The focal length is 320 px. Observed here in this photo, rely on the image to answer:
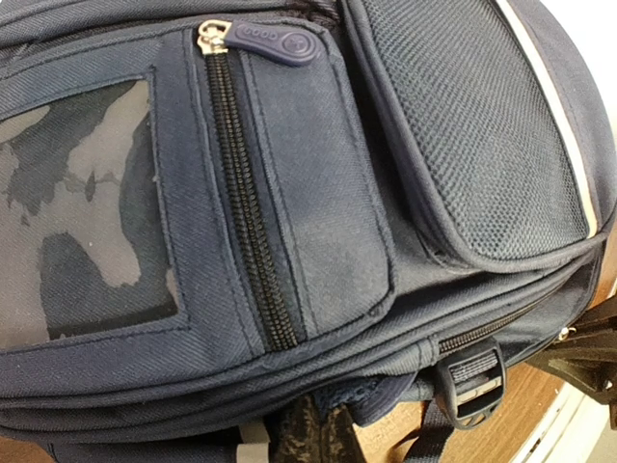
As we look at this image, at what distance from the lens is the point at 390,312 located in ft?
0.308

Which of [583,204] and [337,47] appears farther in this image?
[583,204]

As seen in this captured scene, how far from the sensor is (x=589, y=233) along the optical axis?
4.68 inches

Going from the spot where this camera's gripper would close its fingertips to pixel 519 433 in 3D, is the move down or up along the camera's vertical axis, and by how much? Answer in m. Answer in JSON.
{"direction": "down", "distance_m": 0.121}

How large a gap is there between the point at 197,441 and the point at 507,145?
0.159 meters

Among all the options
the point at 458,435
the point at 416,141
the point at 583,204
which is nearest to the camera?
the point at 416,141

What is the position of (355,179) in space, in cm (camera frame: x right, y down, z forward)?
(1.1, -1.8, 9.1)

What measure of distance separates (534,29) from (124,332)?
0.796 feet

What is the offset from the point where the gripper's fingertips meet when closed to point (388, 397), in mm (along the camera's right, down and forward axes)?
(22, -3, 1)

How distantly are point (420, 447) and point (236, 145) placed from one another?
20.7 cm

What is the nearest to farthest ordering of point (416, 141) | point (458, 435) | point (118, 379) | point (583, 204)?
point (118, 379) → point (416, 141) → point (583, 204) → point (458, 435)

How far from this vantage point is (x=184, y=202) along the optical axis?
3.19 inches

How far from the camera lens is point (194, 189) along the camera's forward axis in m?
0.082

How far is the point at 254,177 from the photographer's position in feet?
0.276

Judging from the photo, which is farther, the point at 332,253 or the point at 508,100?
the point at 508,100

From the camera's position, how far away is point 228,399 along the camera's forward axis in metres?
0.083

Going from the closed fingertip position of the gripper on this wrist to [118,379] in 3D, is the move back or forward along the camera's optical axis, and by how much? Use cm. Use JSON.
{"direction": "back", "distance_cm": 2.3}

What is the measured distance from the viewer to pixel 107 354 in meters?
0.071

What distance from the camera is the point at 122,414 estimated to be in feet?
0.251

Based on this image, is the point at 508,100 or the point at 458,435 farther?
the point at 458,435

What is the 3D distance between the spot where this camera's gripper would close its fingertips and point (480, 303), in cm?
6.6

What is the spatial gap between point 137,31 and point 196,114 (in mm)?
41

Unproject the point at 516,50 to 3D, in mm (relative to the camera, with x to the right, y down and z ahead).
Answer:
(103, -99, 126)

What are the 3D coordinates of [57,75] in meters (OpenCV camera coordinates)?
(-0.082, -0.052, 0.070)

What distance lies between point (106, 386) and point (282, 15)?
13.5cm

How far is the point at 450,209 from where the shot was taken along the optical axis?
94 mm

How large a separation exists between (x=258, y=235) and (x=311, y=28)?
0.072 meters
